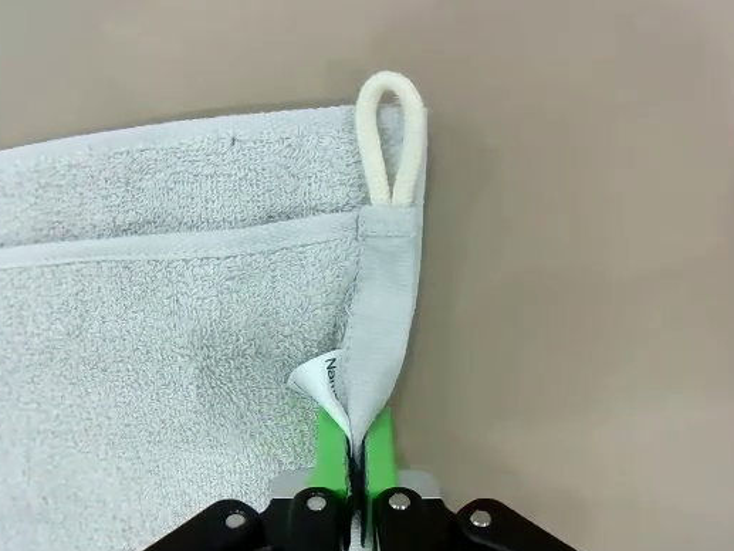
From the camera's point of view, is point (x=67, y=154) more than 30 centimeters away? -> Nope
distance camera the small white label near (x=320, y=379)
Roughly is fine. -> Approx. 13 centimeters
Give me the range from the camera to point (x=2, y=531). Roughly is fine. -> Approx. 17 centimeters
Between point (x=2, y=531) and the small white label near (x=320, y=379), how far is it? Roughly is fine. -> Approx. 18 centimeters
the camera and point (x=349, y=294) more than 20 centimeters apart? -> Nope
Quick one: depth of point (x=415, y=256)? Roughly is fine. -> Approx. 14 centimeters
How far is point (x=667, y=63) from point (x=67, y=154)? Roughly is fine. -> Approx. 20 centimeters
